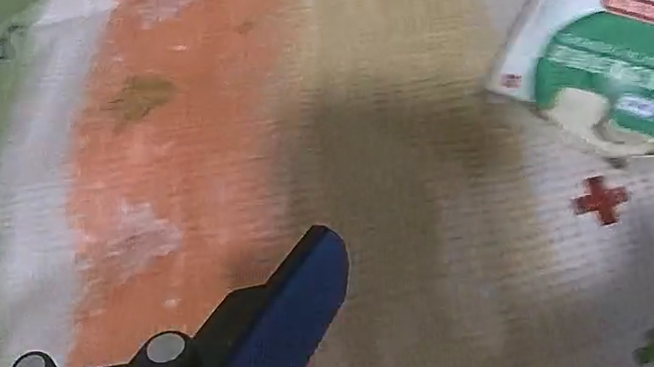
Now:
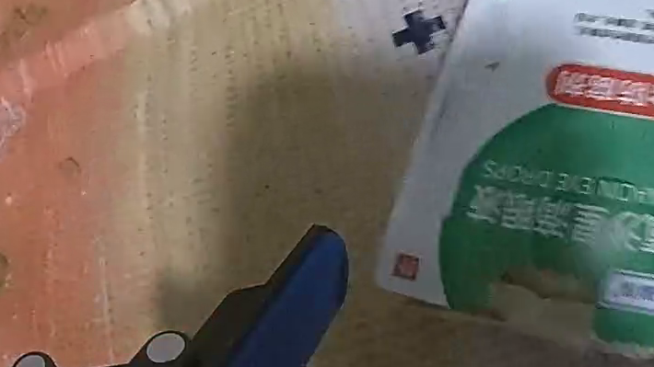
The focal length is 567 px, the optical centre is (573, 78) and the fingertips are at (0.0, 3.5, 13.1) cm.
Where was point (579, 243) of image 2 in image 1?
[611, 78]
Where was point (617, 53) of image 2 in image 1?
out of view
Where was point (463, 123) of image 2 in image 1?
[551, 16]
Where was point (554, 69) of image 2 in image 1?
out of view
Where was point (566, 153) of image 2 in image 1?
[608, 35]
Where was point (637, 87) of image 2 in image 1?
out of view
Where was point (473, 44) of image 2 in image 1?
out of view
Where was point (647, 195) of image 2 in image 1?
[650, 60]
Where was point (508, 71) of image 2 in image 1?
out of view
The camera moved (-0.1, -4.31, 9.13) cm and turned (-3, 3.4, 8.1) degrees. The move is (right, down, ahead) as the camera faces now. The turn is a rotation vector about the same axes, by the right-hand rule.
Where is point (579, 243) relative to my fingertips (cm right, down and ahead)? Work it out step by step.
Same point in image 1: (611, 78)
Lens distortion: small
With the camera's turn undone = (611, 78) rotated by (3, -3.4, -8.1) degrees = (575, 45)
Disparity in y = 45 - 243 = -198 px
Pixels from centre = 45 - 78 = -33 px
Depth = (focal length * move down - pixels from centre * move ahead) / disparity = (567 * (-4.31) - (-33) * 9.13) / (-198) = (-2443.77 - (-301.29)) / (-198) = -2142.48 / (-198) = 10.8 cm
Right of the camera: about 0.1 cm
Down from the camera: about 3.3 cm
From the fingertips = (right, down, depth) - fingertips = (0.1, 3.3, 10.8) - (0.0, 3.5, 13.1) = (0.1, -0.2, -2.3) cm
Would closing now pinch that exact spot? yes
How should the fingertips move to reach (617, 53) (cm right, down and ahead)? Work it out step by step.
Same point in image 1: out of view, so can't triangulate
Depth: about 12.8 cm
Right of the camera = (x - centre x) * depth / focal length = (617 - 573) * 12.8 / 567 = 1.0 cm
Down from the camera = (y - centre y) * depth / focal length = (53 - 78) * 12.8 / 567 = -0.6 cm
From the fingertips = (right, down, depth) - fingertips = (1.0, -0.6, 12.8) - (0.0, 3.5, 13.1) = (1.0, -4.1, -0.3) cm
Would closing now pinch that exact spot? no
